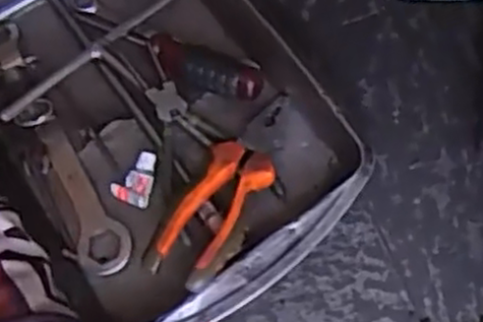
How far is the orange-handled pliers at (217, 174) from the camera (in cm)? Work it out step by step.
Edges: (287, 97), (151, 271)
True size parallel to the image plane ≈ 16.4 cm
Size in pixels = √((287 − 151)² + (271 − 97)²) = 221 px
Focal length ≈ 730 px
Distance = focal length × true size ÷ size in pixels = 730 × 16.4 ÷ 221 = 54.2 cm
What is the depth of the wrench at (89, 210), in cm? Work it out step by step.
Edges: (55, 124), (105, 276)
True size parallel to the image plane ≈ 12.6 cm
Size in pixels = √((105 − 55)² + (276 − 124)²) = 160 px
Distance = focal length × true size ÷ size in pixels = 730 × 12.6 ÷ 160 = 57.5 cm
